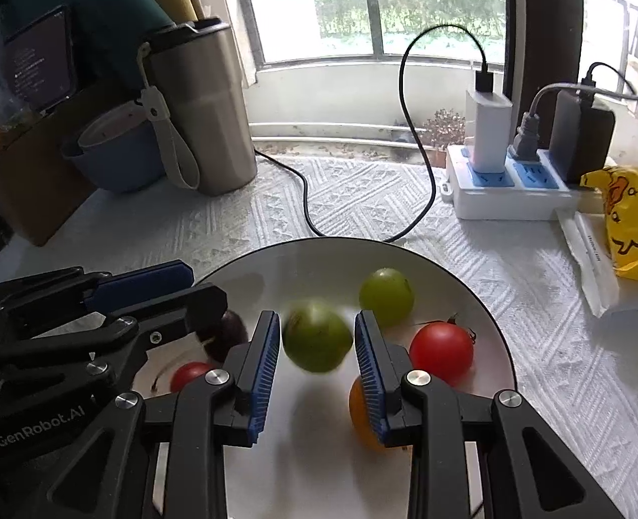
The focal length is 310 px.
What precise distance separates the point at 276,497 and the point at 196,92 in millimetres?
280

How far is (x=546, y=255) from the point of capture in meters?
0.173

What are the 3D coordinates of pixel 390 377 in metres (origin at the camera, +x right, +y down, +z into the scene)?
(0.019, 0.032, 0.079)

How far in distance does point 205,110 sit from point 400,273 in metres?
0.207

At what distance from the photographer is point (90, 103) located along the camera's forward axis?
30.3 cm

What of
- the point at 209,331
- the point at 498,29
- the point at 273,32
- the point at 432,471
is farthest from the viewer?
the point at 273,32

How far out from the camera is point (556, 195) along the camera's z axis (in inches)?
6.97

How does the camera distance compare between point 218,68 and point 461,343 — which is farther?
point 218,68

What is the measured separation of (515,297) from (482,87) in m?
0.155

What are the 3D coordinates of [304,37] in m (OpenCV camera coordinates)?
(-0.084, -1.288, 1.471)

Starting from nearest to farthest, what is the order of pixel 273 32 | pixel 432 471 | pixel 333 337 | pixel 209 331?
pixel 432 471 → pixel 333 337 → pixel 209 331 → pixel 273 32

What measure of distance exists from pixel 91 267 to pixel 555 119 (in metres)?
0.433

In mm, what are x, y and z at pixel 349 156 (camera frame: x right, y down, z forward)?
(29, -96, 280)

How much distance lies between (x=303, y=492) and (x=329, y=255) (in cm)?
13.1

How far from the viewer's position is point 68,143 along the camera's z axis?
0.893ft

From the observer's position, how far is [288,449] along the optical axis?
0.408ft

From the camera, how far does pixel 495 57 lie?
3.934 feet

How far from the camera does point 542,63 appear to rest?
0.207m

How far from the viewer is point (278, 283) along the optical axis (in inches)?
7.21

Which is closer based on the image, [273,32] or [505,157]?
[505,157]

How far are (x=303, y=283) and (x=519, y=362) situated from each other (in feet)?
0.437

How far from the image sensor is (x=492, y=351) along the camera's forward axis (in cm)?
12.0

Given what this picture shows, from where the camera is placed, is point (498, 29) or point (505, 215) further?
point (498, 29)
